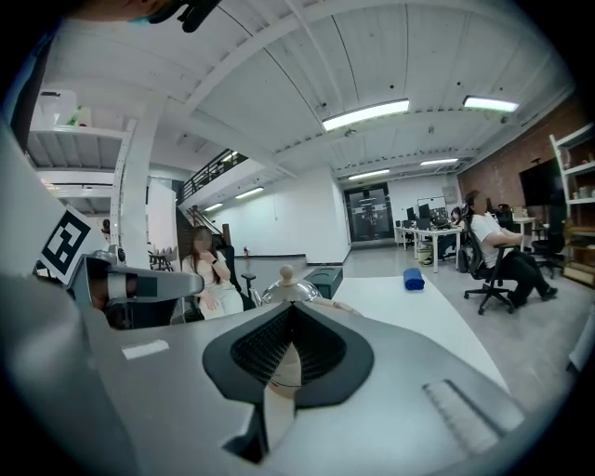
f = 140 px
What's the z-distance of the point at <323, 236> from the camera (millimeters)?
I'd estimate 3756 mm.
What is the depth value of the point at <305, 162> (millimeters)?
That's 3472 mm.
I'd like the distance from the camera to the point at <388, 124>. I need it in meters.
Estimated at 1.787 m.
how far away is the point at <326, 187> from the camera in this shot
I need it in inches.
143.4 in.
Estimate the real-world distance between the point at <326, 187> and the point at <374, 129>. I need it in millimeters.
Looks like 1875 mm.
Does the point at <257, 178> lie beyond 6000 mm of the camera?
No
